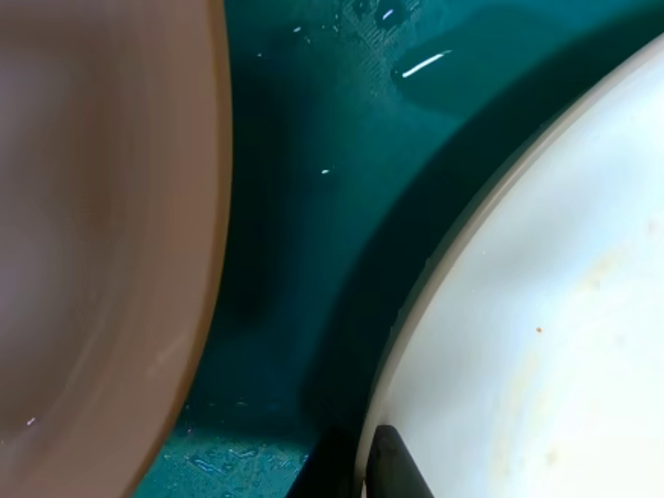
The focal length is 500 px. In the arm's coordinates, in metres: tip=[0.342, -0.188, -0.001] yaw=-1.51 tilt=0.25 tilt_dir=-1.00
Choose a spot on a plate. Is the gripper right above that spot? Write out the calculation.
Plate: at (631, 318)
Going straight down, the gripper lands at: (353, 444)
Gap right in the picture ~ 0.058 m
Gap up in the picture ~ 0.021 m
Picture right, in the arm's axes = (cos(yaw), sin(yaw)) = (cos(-1.51), sin(-1.51)) = (0.061, -0.998)
Picture up, in the arm's axes = (-sin(yaw), cos(yaw)) = (0.998, 0.061)
Move = gap right * picture right + gap up * picture up = 0.058 * (0.061, -0.998) + 0.021 * (0.998, 0.061) = (0.024, -0.057) m
New position = tip + move = (0.342, -0.188) + (0.024, -0.057) = (0.366, -0.245) m
Length of the move = sqrt(0.024**2 + (-0.057)**2) = 0.062 m
Lined up (within 0.02 m)? 0.062 >= 0.02, so no
